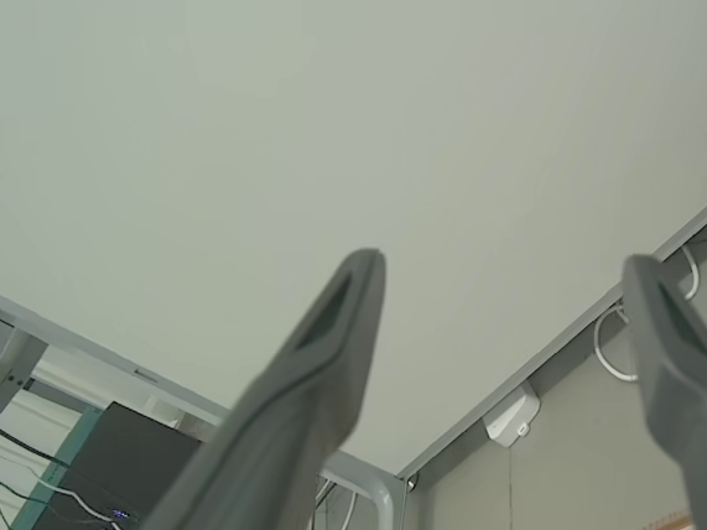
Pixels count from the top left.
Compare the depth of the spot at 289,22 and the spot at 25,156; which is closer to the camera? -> The spot at 289,22
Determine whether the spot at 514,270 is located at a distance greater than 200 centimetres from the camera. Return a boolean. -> False
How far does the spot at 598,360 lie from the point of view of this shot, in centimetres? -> 84.9 centimetres
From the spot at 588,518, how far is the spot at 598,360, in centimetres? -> 23.1 centimetres
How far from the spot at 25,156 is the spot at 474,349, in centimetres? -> 60.1 centimetres
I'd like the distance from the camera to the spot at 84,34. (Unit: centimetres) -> 69.3 centimetres
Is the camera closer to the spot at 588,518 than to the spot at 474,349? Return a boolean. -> True
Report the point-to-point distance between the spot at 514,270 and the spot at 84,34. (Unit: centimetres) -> 54.9 centimetres
